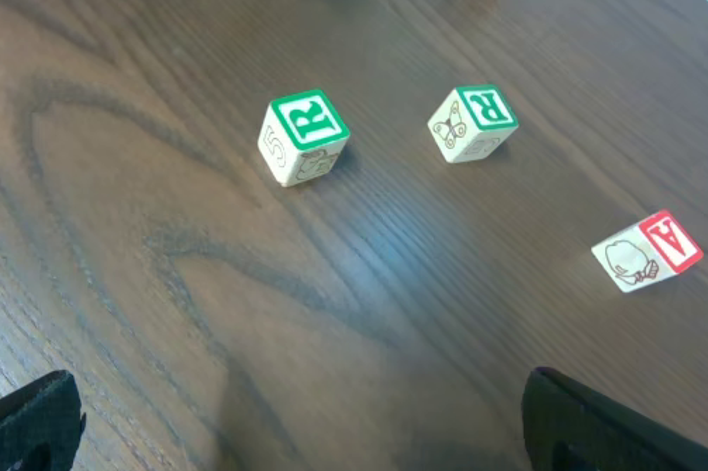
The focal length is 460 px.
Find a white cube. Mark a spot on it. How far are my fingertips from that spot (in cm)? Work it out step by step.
Where the fingertips would meet: pixel (293, 407), depth ~ 9.5 cm
White cube: pixel (650, 253), depth ~ 23.0 cm
Ahead = object depth - fingertip depth = 23.0 - 9.5 = 13.5 cm
Right of the fingertips ~ 18.2 cm
Down from the fingertips ~ -2.8 cm
Distance = sqrt(ahead**2 + right**2 + down**2) = sqrt(13.5**2 + 18.2**2 + (-2.8)**2) = 22.8 cm
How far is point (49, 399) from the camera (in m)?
0.088
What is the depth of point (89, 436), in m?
0.158
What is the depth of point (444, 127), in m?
0.256
